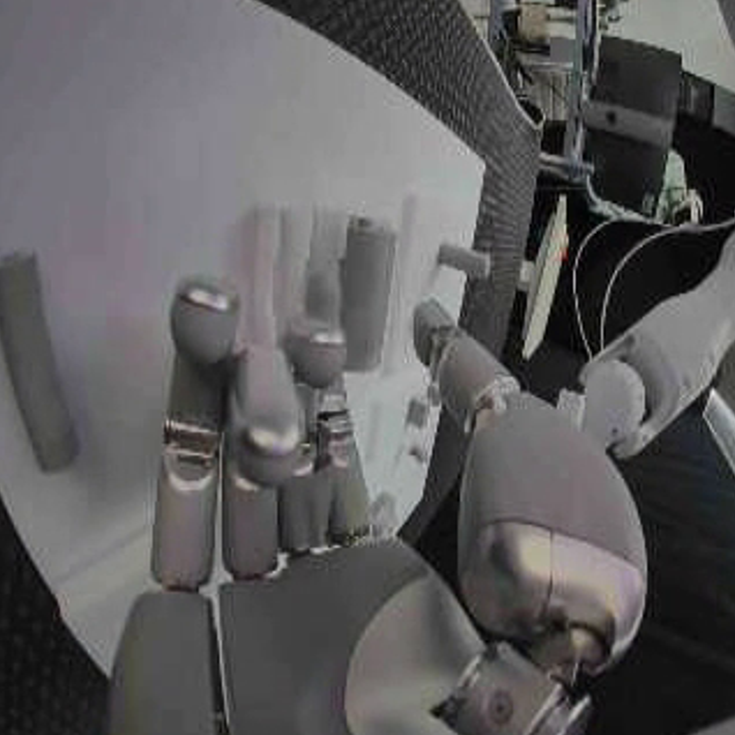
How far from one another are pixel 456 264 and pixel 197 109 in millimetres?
204

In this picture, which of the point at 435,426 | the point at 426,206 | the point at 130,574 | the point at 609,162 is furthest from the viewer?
the point at 609,162

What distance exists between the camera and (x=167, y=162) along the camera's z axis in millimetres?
82

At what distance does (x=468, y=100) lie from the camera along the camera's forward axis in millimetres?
238

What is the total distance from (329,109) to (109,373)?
5.09 inches

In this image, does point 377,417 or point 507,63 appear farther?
point 507,63

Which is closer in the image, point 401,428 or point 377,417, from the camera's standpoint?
point 377,417

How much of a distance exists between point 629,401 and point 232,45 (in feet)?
1.314

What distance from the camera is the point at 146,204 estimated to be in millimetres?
81

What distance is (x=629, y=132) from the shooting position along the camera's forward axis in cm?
69.3

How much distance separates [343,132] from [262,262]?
68 mm

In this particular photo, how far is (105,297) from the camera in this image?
78mm

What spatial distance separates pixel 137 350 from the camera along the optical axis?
0.092 meters

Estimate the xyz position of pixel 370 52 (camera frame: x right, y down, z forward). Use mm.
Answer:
(1, -138, 135)

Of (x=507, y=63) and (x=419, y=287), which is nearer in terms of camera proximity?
(x=419, y=287)

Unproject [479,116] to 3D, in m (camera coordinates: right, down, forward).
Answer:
(0.115, -0.207, 0.265)

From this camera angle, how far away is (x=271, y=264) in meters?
0.130

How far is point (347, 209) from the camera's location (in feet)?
0.515

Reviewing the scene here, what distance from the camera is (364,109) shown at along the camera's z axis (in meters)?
0.143

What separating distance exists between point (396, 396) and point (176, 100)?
0.755 ft

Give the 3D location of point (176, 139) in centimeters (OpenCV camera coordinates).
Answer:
(-6.4, -6.1, 8.1)

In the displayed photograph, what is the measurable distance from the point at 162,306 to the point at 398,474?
11.18 inches

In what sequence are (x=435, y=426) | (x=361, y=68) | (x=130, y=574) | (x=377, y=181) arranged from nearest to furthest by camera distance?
(x=130, y=574) → (x=361, y=68) → (x=377, y=181) → (x=435, y=426)
